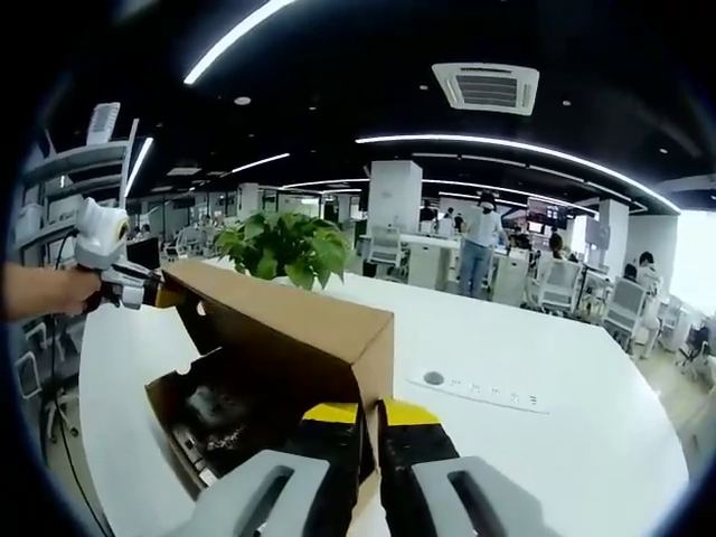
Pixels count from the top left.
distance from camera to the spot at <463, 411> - 1.1 ft
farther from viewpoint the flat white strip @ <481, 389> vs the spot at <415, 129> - The spot at <415, 129>
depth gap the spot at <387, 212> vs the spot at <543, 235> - 8.1 ft
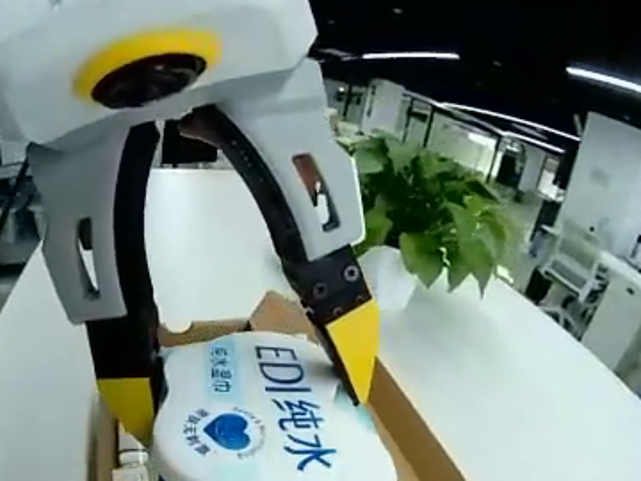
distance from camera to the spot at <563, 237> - 9.2 ft
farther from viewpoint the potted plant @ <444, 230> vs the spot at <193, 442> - The potted plant @ <444, 230>
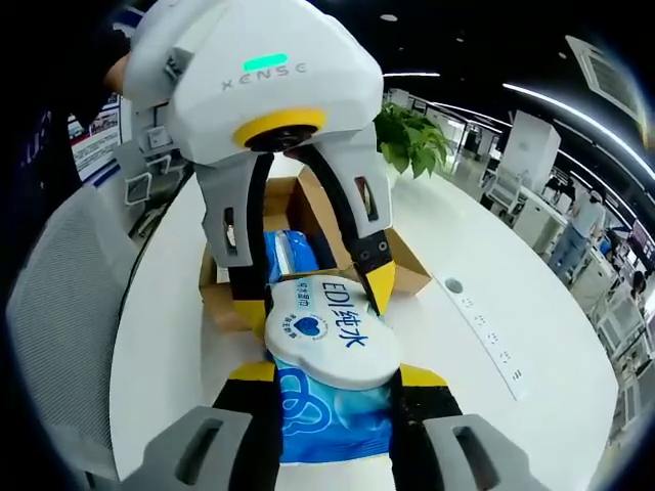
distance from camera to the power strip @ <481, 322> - 1.0 ft
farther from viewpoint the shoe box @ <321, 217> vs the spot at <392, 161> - The spot at <392, 161>
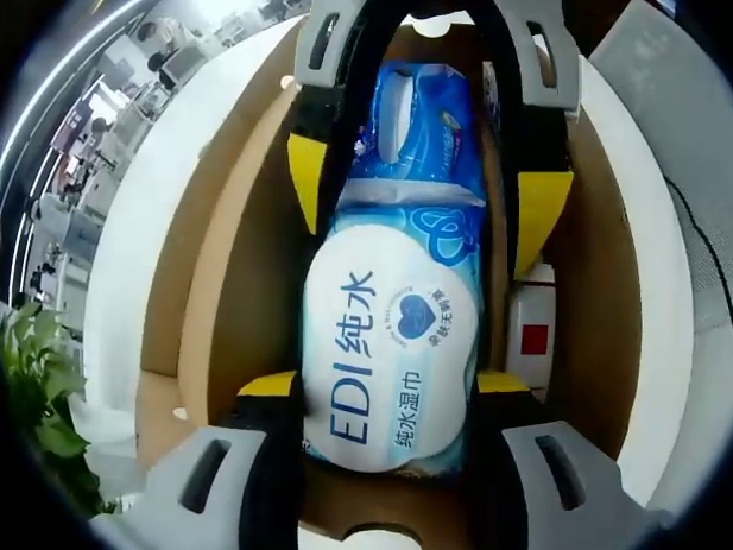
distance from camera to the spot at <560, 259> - 0.4 ft
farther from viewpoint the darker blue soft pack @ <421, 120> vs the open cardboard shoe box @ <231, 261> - The darker blue soft pack
